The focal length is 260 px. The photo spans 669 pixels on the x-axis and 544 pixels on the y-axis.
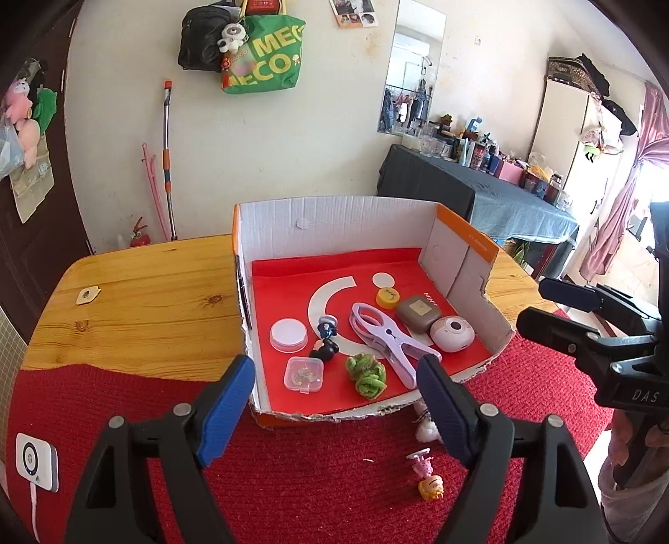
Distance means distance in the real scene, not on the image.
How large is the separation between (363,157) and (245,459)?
1.431 meters

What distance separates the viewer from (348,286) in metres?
0.355

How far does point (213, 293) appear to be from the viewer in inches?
12.76

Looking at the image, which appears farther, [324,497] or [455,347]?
[455,347]

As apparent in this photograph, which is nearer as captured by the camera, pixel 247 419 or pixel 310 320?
pixel 247 419

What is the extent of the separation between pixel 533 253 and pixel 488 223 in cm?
102.2

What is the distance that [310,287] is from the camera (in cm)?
34.3

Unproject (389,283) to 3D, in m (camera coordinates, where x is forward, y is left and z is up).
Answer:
(0.370, -0.079, 0.011)

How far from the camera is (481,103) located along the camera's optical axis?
1107 mm

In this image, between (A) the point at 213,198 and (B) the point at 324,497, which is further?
(A) the point at 213,198

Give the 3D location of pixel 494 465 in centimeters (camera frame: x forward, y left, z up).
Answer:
(4.5, -4.1, -4.5)

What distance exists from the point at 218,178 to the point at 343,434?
1.318 m

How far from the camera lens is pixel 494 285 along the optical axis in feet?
1.372

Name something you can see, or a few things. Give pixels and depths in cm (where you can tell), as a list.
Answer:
- wooden table (138, 301): 29.0 cm
- open cardboard box (335, 218): 33.0 cm
- lilac clamp (387, 337): 26.6 cm
- dark figurine (325, 341): 25.4 cm
- small doll (427, 475): 17.2 cm
- cable (33, 499)

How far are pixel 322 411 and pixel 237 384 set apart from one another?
149 mm

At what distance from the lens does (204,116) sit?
2.934 ft

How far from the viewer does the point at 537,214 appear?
0.927m

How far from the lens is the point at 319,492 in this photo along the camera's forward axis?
163 mm
